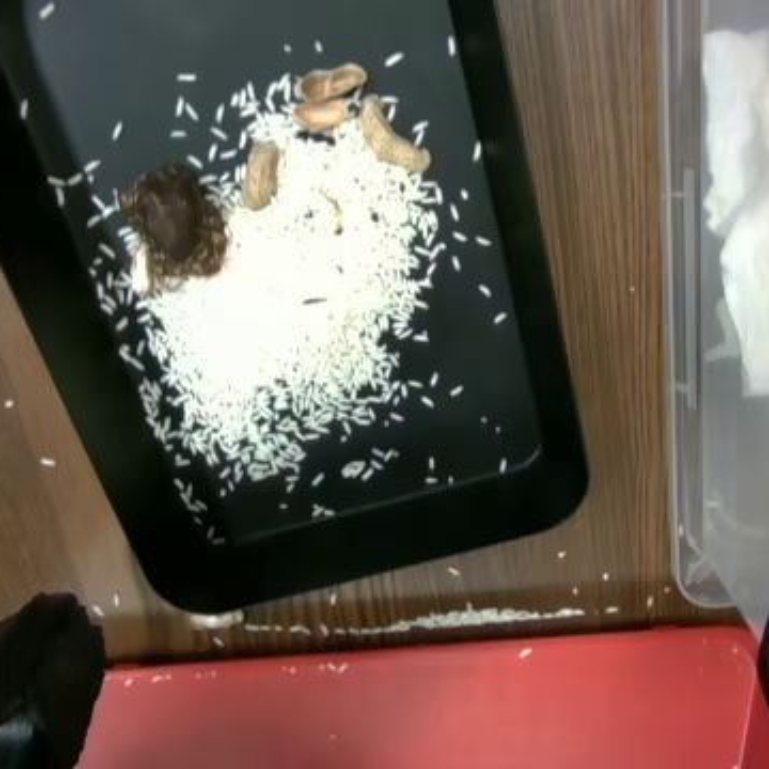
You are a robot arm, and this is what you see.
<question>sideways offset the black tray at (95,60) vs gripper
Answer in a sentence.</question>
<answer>The left/right displacement of the black tray relative to the tool tip is 12.5 cm to the left.</answer>
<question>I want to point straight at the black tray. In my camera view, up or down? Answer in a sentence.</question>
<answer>In this camera frame, the fingers aim at the black tray once they move up.</answer>
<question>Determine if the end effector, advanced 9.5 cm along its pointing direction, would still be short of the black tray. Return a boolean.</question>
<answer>True</answer>
